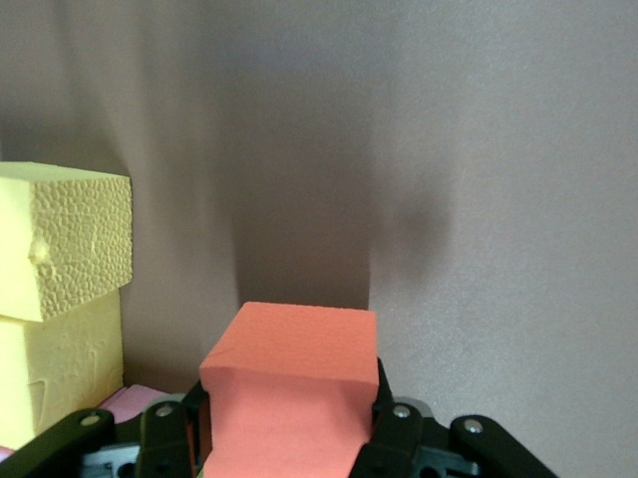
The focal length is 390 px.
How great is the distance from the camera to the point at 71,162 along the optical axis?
20.6 cm

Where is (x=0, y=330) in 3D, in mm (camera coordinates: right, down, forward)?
(-134, 36, 160)

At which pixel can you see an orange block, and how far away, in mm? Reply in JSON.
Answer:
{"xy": [294, 382], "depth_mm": 120}

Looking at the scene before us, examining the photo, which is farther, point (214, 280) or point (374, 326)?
point (214, 280)

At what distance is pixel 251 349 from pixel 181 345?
98 mm

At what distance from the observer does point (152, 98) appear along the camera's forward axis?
0.625ft

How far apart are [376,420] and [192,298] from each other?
12.7 cm

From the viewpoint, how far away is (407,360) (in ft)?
0.64

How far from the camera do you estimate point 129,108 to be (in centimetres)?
19.4

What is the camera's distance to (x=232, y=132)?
187mm

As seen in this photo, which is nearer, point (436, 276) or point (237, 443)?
point (237, 443)

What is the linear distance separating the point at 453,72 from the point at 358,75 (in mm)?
41

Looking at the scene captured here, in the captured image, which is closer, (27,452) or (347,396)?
(27,452)

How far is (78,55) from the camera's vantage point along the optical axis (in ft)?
0.63

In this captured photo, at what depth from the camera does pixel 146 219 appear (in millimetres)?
204

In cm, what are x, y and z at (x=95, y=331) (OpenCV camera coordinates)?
(-11.8, 4.6, 19.9)

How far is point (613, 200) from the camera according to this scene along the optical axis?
0.16m

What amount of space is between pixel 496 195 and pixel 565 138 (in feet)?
0.12
